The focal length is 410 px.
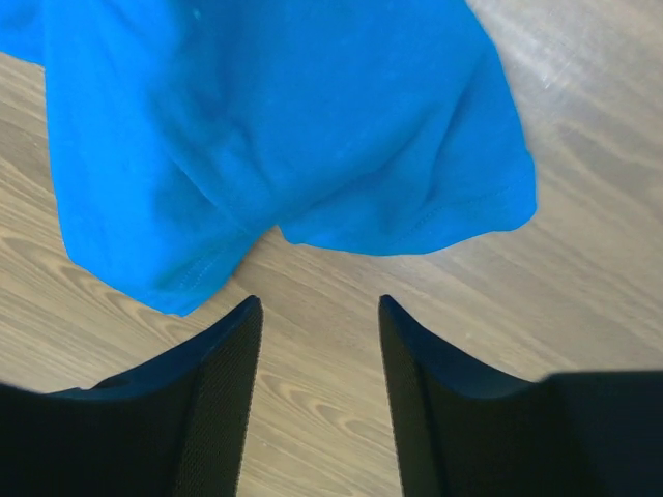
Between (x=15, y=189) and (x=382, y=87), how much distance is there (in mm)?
202

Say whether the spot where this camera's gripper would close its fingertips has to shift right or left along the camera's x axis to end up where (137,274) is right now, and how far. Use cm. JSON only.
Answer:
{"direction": "left", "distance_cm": 7.6}

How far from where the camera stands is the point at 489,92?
0.476 feet

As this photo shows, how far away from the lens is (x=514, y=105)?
0.485 ft

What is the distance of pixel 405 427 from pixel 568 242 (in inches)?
5.13

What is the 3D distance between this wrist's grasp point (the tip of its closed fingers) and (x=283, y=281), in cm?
7.1

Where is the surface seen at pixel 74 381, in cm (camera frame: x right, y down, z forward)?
(-19.3, 9.7, 30.1)

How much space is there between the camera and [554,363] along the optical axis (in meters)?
0.216

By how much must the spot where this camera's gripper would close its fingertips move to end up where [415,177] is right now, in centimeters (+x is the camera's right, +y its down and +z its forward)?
(3.8, -4.9, 1.3)

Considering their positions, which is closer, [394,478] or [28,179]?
[28,179]

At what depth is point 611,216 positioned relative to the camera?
0.557 feet

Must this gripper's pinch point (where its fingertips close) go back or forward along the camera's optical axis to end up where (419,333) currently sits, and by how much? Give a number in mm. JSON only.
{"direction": "back", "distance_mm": 44}

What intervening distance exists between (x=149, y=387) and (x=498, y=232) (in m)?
0.157

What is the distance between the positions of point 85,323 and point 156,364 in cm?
21.6

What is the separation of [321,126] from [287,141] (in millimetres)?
13

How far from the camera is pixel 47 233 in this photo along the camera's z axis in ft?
0.746

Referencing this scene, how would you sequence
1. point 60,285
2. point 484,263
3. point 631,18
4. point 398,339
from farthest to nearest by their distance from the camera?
point 60,285, point 484,263, point 631,18, point 398,339

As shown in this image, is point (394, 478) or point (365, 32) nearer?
point (365, 32)

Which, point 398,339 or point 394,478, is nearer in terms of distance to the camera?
point 398,339

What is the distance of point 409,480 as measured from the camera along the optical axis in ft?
0.295

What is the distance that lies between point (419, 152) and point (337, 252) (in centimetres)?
6.8

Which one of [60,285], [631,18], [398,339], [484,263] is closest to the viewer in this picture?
[398,339]

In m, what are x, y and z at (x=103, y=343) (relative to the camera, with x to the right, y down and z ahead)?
(-0.154, 0.061, 0.270)

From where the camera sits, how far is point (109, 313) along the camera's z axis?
253mm

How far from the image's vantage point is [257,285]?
0.221 meters

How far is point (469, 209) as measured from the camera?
175 millimetres

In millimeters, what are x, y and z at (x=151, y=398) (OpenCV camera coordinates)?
(-28, 22, 62)
